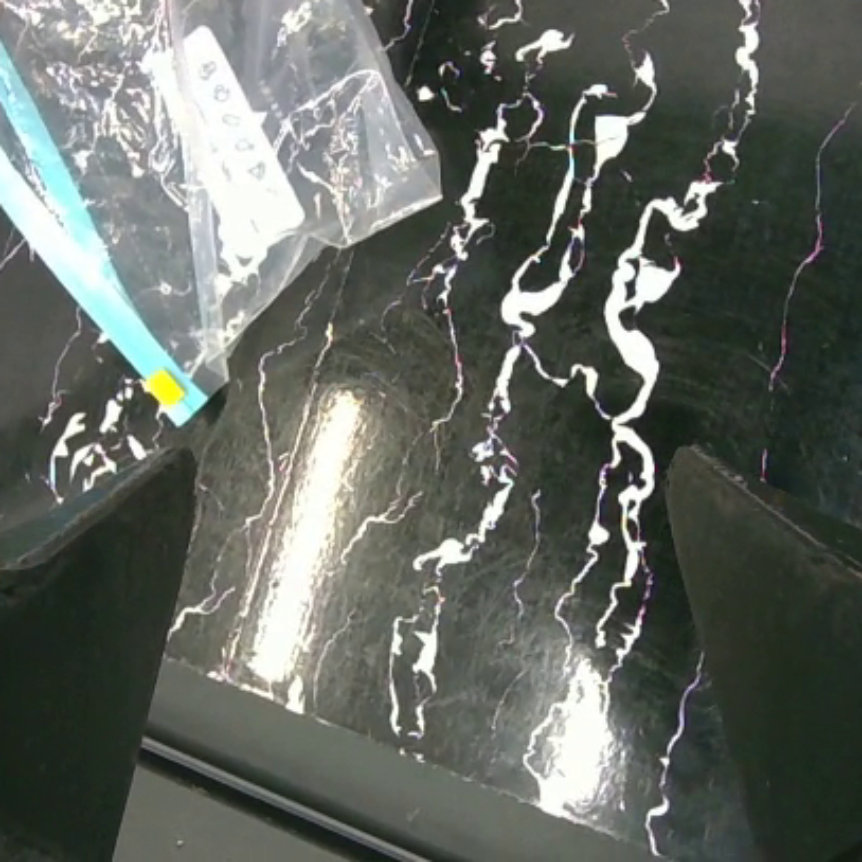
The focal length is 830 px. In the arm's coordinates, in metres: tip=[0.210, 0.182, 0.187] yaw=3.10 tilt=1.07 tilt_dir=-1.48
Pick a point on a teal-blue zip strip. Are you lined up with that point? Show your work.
Teal-blue zip strip: at (75, 257)
Going straight down, the gripper lands at: (547, 492)
Error right in the image ~ -0.184 m
Error up in the image ~ 0.097 m
Image right, in the arm's axes = (cos(yaw), sin(yaw)) = (cos(3.10), sin(3.10)) = (-0.999, 0.042)
Image up, in the arm's axes = (-sin(yaw), cos(yaw)) = (-0.042, -0.999)
Move = error right * image right + error up * image up = -0.184 * (-0.999, 0.042) + 0.097 * (-0.042, -0.999) = (0.180, -0.105) m
New position = tip + move = (0.210, 0.182) + (0.180, -0.105) = (0.390, 0.077) m
Length of the move = sqrt(0.180**2 + (-0.105)**2) = 0.208 m
Lined up (within 0.02 m)? 0.208 >= 0.02, so no
